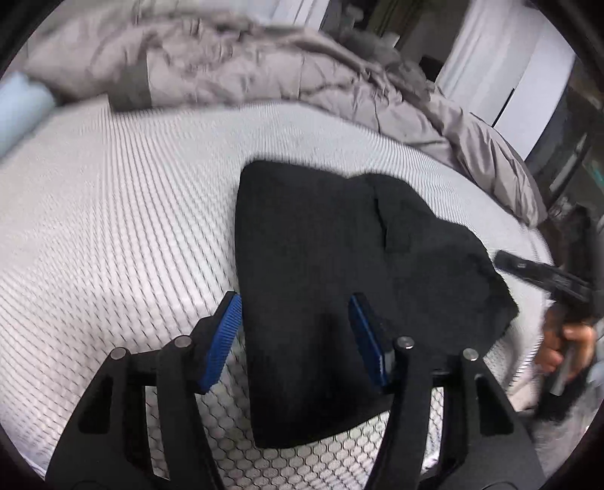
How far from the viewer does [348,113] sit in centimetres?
59.6

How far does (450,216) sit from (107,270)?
555mm

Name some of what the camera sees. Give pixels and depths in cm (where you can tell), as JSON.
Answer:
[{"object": "grey duvet", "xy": [264, 83], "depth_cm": 45.9}, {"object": "pants", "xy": [340, 286]}, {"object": "bed", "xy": [113, 234], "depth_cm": 17.8}]

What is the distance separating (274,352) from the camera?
0.417 ft

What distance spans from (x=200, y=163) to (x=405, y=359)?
319 mm

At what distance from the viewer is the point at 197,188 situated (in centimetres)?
25.4

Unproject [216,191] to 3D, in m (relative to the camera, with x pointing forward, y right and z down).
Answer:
(0.259, -0.102, -0.063)

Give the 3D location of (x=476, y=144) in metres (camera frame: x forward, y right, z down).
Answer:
(0.615, 0.649, -0.363)

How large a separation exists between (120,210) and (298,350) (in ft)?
0.758

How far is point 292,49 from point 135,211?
2.287 ft

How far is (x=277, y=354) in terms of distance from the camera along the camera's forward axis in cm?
12.7

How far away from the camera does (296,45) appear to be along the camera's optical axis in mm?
542

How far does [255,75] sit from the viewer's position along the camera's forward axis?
44.5 centimetres

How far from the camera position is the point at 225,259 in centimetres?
20.9

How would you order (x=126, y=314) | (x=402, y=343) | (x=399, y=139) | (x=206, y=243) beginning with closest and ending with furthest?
(x=402, y=343)
(x=126, y=314)
(x=206, y=243)
(x=399, y=139)

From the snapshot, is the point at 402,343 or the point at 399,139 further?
the point at 399,139

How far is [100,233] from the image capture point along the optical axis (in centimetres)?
17.1

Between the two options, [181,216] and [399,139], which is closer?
[181,216]
